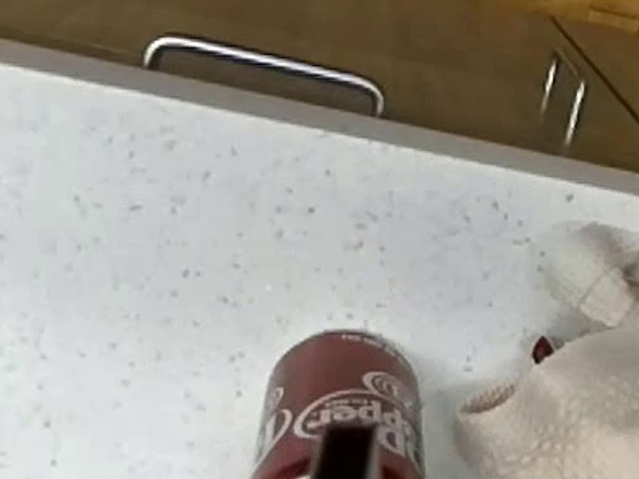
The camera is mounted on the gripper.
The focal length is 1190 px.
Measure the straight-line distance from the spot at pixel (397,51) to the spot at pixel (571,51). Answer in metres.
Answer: The distance is about 0.241 metres.
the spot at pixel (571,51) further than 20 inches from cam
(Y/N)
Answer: Y
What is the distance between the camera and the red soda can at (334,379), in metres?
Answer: Around 0.397 metres.
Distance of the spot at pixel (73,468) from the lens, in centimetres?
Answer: The spot at pixel (73,468) sits about 46.2 centimetres away.
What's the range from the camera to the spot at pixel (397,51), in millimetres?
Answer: The camera is 792 millimetres from the spot at pixel (397,51).
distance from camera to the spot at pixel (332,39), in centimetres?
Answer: Estimated at 78.3 centimetres.
